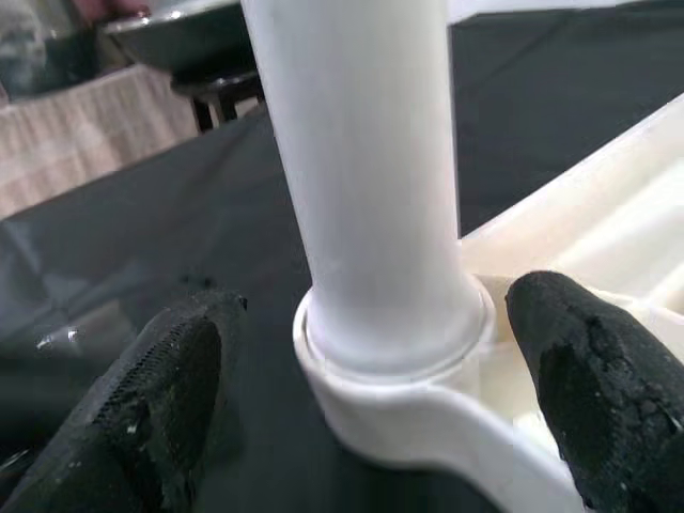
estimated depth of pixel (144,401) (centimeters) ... 6
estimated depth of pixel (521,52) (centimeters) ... 48
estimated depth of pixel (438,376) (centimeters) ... 12
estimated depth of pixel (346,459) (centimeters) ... 15
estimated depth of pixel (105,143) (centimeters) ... 76
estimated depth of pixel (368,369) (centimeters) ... 12
